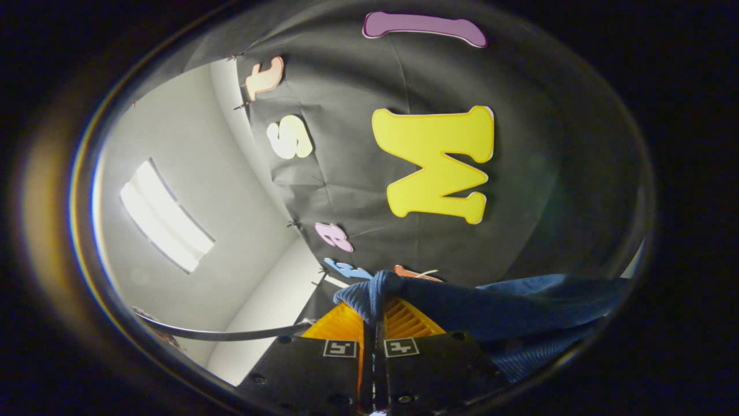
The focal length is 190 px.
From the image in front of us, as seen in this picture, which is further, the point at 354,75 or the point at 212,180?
the point at 212,180

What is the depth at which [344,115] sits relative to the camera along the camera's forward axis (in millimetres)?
469

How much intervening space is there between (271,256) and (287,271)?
305 mm

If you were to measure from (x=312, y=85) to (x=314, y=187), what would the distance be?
45.8cm

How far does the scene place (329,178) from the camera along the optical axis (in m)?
0.661

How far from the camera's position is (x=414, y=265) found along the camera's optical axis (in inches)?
26.94

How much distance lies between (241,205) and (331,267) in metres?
1.414

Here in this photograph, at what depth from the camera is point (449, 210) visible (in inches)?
18.71

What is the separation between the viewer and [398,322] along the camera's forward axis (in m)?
0.092

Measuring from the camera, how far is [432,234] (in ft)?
1.827

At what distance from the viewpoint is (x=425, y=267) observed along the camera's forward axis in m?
0.659

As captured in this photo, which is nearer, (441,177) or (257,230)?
(441,177)

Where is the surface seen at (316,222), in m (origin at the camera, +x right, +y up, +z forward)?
(-0.267, -0.053, 0.884)

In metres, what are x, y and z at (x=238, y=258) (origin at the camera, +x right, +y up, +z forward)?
(-1.512, -0.598, 1.679)

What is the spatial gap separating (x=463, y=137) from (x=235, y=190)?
209.0 cm

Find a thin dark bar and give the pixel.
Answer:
(231, 335)

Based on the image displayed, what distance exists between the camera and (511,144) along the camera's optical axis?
0.287 meters

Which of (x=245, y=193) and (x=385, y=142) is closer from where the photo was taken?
(x=385, y=142)
